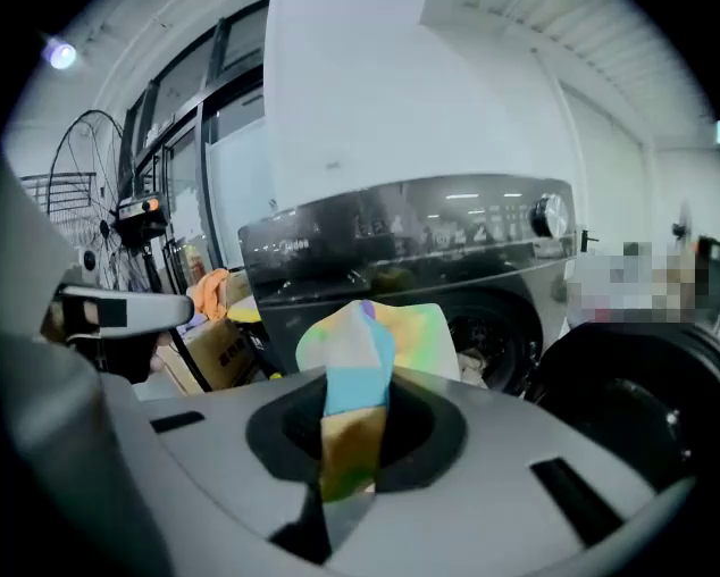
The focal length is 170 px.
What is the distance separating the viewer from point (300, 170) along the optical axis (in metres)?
0.827

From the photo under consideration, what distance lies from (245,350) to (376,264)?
1.217m

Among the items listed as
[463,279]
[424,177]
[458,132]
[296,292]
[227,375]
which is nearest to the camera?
[424,177]

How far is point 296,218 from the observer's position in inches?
8.16

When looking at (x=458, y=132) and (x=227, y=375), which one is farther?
(x=227, y=375)

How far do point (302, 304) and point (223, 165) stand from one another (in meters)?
1.836

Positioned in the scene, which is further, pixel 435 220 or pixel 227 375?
pixel 227 375

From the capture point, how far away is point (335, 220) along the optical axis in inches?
7.92

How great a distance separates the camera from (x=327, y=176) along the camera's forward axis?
32.78 inches

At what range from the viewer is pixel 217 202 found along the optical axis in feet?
4.014

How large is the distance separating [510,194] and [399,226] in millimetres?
164

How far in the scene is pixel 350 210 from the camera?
0.195 meters

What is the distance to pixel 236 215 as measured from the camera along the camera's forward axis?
4.126 ft

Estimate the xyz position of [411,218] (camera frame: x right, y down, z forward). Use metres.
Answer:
(0.061, -0.083, 0.190)

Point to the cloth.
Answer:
(359, 337)

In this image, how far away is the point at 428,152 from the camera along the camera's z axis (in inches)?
29.45

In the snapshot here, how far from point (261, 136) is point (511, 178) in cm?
173.5

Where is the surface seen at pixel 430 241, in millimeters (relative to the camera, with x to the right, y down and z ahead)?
(86, -57, 195)
